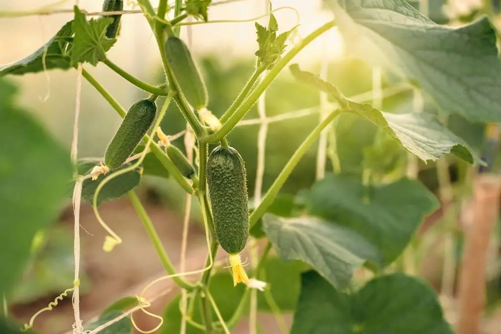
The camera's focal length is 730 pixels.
[request] the green stem at pixel <264, 85> further than 0.43 m from cam
[reply] Yes
[request] I'd like the distance from the camera to the point at <467, 59>. (Unit: meters)
[reply] 0.521 m
[request] For this image, determine the depth of the cucumber at pixel <229, 198>. (Unit: meters)
[reply] 0.535 m
[request] distance the young leaf at pixel <401, 125> and the cucumber at pixel <229, 198>
(Unit: meters)
[reply] 0.210 m
[request] whats closer to the camera the young leaf at pixel <401, 125> or the point at <15, 172>
[reply] The point at <15, 172>
[request] Which is farther away in this picture, the point at <309, 244> or the point at <354, 5>?
[reply] The point at <309, 244>
[request] Estimate the real-world distance between the point at <467, 59> and the green stem at pixel <264, 85>. (Unit: meters)
[reply] 0.149 m
